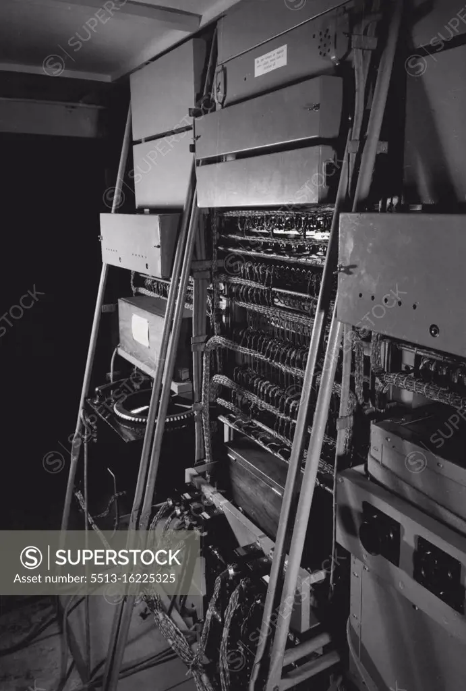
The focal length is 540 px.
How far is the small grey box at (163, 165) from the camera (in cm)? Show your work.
Edges: (163, 136), (162, 208)
Real size ≈ 32.0 cm
Size in pixels = √((163 − 162)² + (208 − 136)²) = 72 px
Depth = focal length × real size / size in pixels = 540 × 32.0 / 72 = 240.0 cm
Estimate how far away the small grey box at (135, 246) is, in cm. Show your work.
Edges: (100, 245), (176, 245)
Real size ≈ 33.0 cm
Size in pixels = 176 − 100 = 76 px
Depth = focal length × real size / size in pixels = 540 × 33.0 / 76 = 234.5 cm
